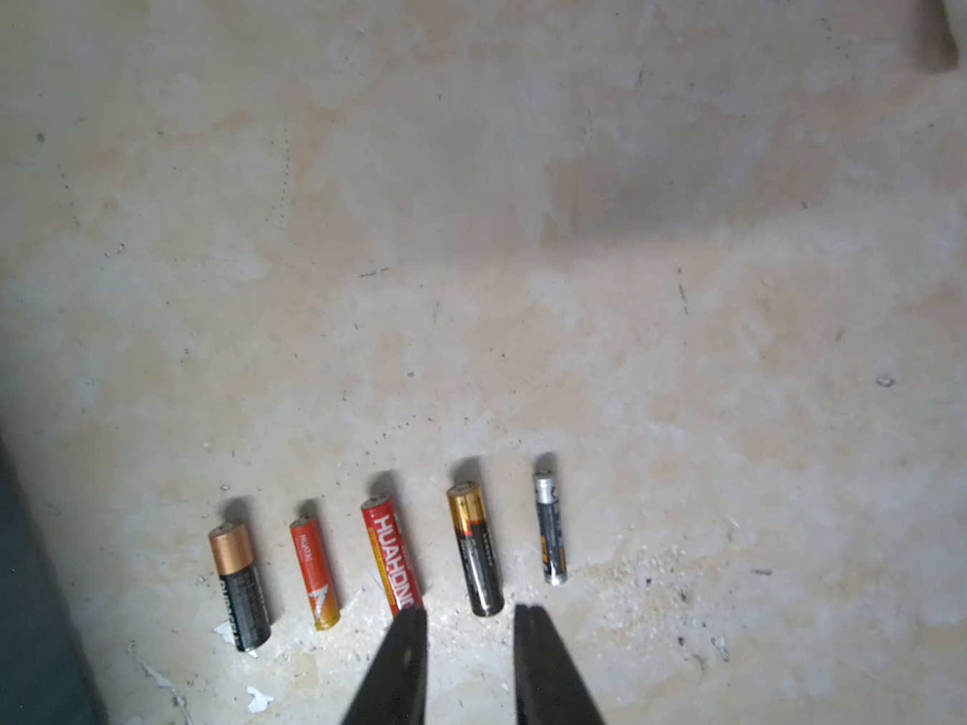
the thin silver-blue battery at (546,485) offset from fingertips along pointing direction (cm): 8.9
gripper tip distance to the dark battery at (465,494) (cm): 9.4
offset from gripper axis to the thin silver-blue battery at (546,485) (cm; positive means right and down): 3.4, 3.7
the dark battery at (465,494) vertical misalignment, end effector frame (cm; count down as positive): 3.9
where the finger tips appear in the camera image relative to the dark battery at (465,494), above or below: below
